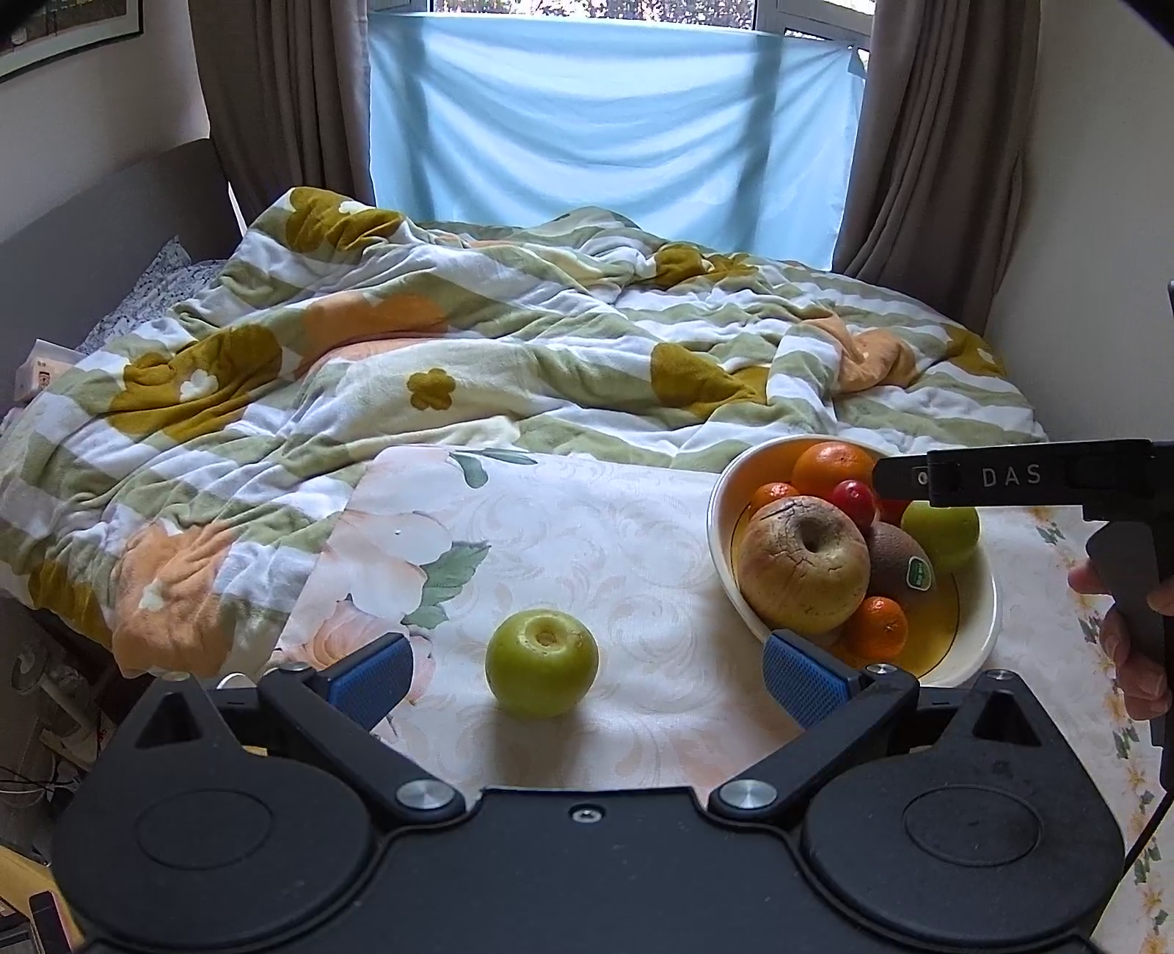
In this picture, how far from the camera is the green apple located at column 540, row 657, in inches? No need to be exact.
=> 9 inches
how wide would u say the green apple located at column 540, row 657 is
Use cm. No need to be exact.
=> 5 centimetres
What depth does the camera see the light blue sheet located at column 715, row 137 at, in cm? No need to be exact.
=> 115 centimetres
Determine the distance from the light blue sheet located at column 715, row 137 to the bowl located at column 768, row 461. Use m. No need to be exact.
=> 1.26 metres
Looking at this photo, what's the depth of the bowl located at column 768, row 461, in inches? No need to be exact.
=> 14 inches
